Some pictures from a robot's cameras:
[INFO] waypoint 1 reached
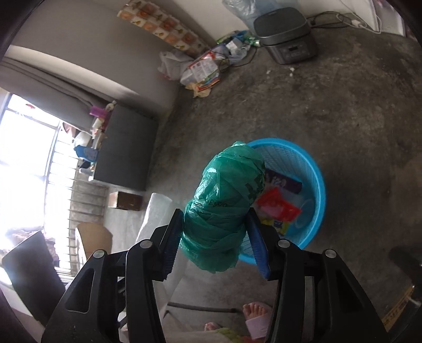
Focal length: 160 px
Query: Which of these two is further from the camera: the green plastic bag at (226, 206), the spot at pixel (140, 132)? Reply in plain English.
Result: It would be the spot at pixel (140, 132).
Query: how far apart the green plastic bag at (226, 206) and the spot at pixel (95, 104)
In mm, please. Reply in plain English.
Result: Somewhere around 1464mm.
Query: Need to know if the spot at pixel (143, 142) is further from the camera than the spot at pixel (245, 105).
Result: yes
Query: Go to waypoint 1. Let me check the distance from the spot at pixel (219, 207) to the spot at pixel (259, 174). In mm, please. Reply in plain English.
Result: Around 34mm.
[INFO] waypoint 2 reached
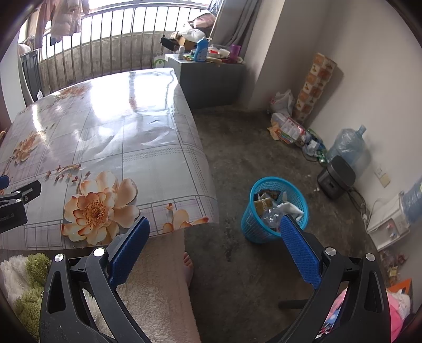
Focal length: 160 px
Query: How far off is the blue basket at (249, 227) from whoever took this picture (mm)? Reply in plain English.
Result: 583mm, roughly.
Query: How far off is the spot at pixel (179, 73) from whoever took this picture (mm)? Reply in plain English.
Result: 920mm.
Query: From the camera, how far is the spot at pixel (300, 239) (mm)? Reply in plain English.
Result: Looks like 78mm.
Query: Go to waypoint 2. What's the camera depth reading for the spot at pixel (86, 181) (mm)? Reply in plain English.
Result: 178mm from the camera.
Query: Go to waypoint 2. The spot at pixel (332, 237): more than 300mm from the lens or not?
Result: yes
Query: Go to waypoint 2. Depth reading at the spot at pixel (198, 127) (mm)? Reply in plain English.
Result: About 1073mm.
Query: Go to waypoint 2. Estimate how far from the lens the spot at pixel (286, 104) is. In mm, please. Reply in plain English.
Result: 1299mm or so.
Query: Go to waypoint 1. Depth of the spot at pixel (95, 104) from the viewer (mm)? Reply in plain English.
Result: It's about 978mm away.
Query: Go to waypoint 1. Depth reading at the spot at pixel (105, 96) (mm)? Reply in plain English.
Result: It's roughly 979mm from the lens.
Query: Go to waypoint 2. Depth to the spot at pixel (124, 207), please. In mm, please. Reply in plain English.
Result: About 172mm from the camera.
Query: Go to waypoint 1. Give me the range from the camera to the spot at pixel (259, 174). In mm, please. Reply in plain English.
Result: Roughly 106mm from the viewpoint.
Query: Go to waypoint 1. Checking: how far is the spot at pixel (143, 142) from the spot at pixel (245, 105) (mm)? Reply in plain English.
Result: Around 790mm.
